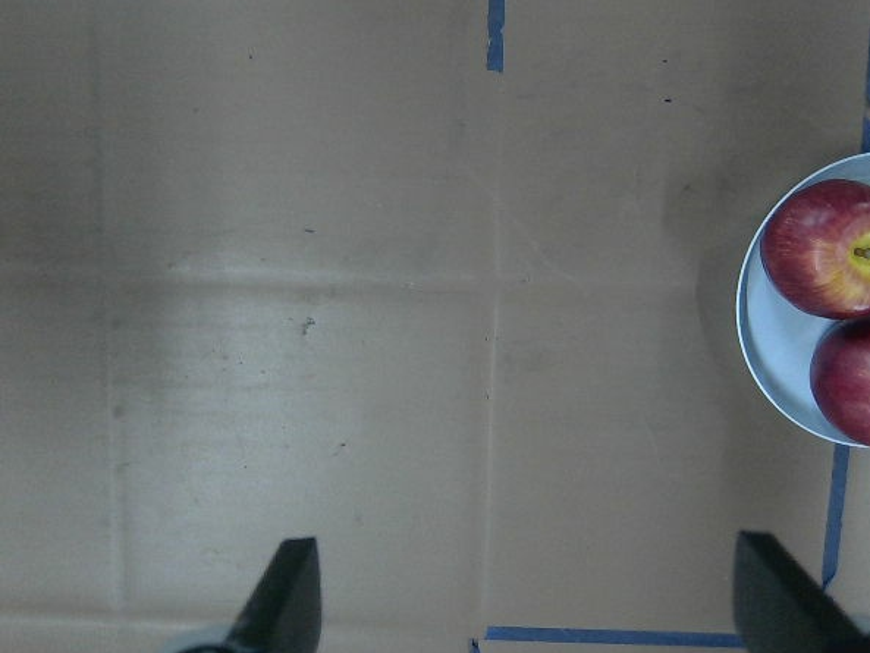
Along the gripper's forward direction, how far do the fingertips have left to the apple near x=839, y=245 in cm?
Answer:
20.5
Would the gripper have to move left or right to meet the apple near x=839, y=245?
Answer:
right
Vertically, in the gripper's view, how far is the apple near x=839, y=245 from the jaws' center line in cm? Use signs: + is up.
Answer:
7.1
